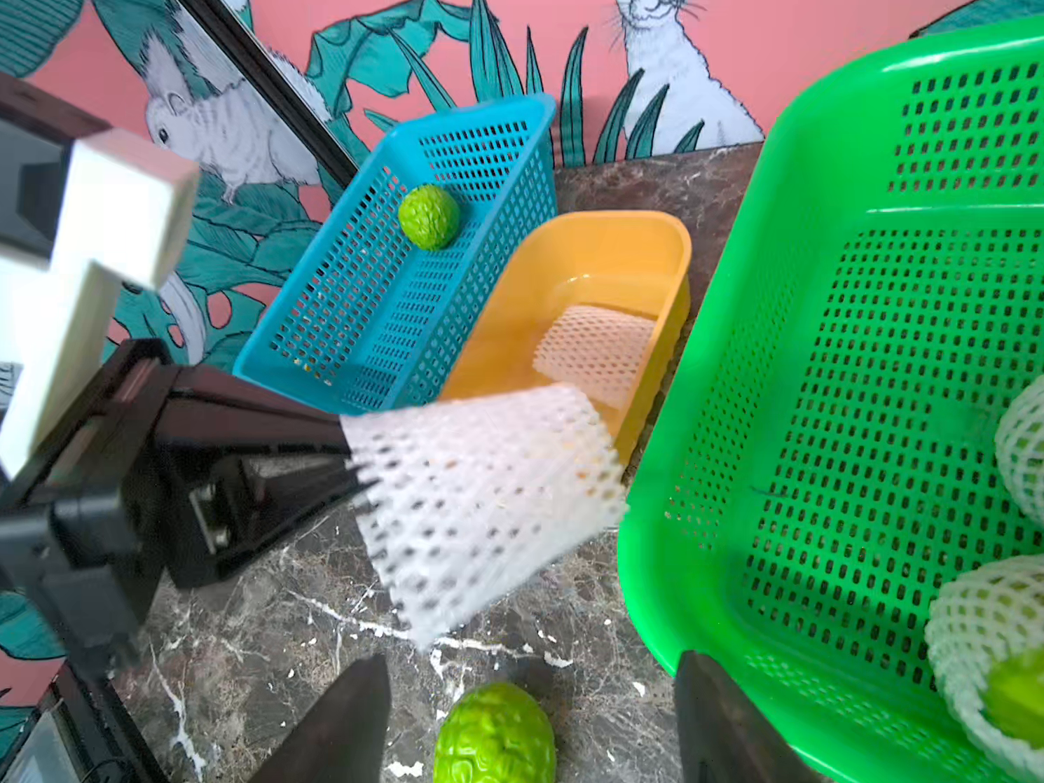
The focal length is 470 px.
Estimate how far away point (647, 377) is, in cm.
31.9
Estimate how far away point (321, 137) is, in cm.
71.7
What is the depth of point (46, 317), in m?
0.119
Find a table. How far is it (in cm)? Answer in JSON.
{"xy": [293, 639], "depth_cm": 43.8}
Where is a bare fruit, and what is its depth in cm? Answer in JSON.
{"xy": [492, 754], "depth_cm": 25.4}
